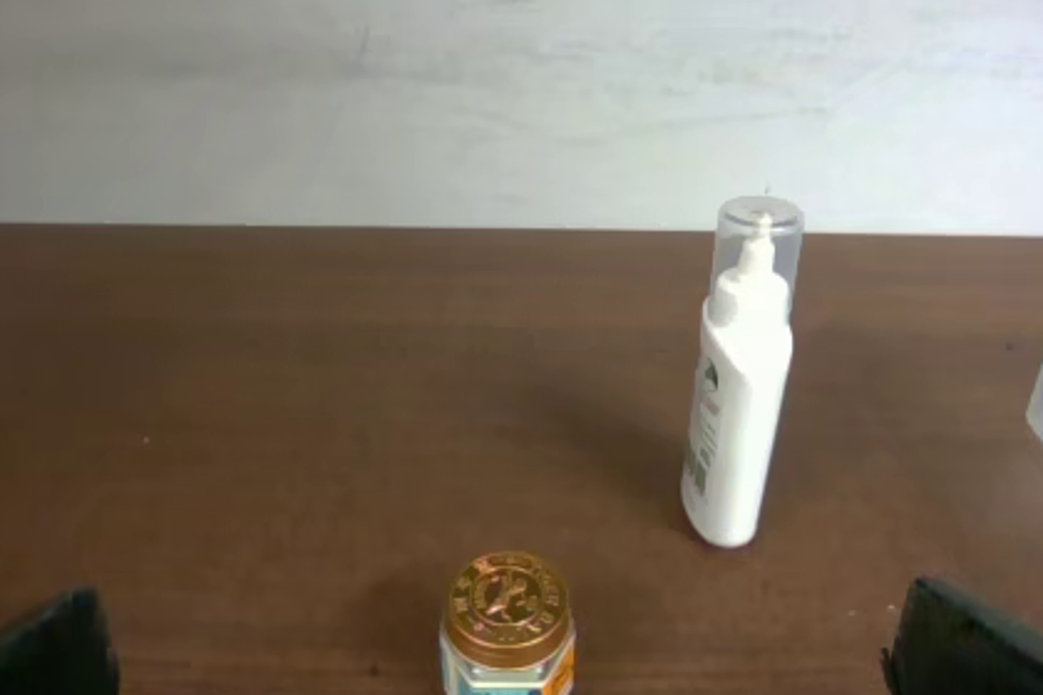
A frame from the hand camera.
From the gripper camera's point of view, where exactly is the white squeeze bottle? Please answer with x, y, z in cm using the axes x right, y down, z forward. Answer: (8.3, 0.9, 29.6)
Estimate the camera-relative 3D coordinates of the small gold-lidded jar. Units: cm. Axes: x right, y down, z forward. Answer: (-0.3, 9.1, 24.8)
